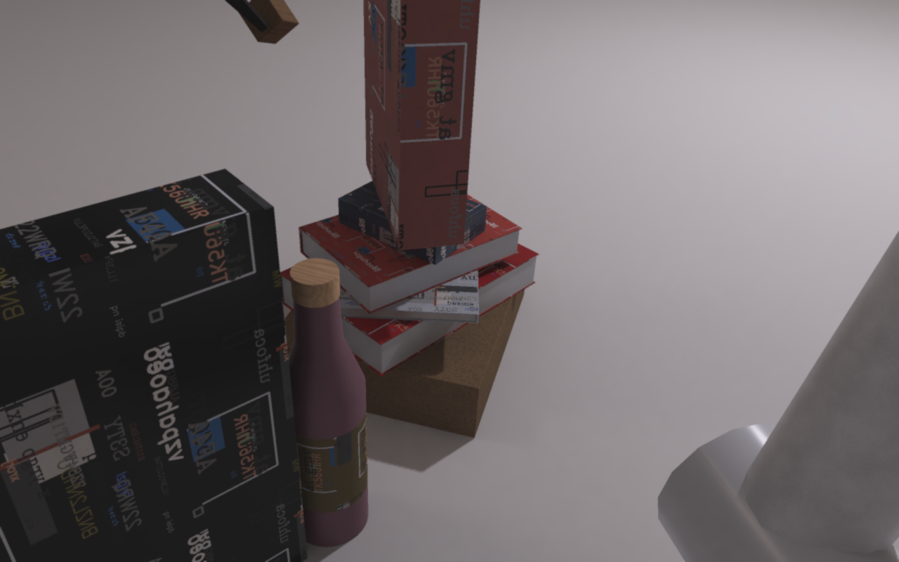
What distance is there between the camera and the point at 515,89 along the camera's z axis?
4.645 feet

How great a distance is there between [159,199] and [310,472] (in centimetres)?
22.7

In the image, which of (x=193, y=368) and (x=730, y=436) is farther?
(x=730, y=436)

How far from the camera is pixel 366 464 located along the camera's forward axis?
556 mm

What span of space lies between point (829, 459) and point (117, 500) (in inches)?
14.70

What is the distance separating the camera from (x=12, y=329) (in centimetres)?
33.2

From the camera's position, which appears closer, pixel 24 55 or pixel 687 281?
pixel 687 281

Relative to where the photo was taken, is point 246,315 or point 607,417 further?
point 607,417

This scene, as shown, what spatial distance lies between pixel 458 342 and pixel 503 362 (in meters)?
0.09

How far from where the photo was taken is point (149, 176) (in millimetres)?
1055

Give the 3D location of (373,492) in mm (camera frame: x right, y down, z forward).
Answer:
(-62, 173, 615)

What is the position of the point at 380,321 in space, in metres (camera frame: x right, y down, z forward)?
(-0.060, 0.035, 0.650)

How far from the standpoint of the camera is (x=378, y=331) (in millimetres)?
639

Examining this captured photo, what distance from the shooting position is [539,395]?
72.0 cm

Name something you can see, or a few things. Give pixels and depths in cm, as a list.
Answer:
- cube (274,19): 67.0 cm

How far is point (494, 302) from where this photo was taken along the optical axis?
733 millimetres

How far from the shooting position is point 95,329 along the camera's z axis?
35.9 cm

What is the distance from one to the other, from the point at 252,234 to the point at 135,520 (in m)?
0.18
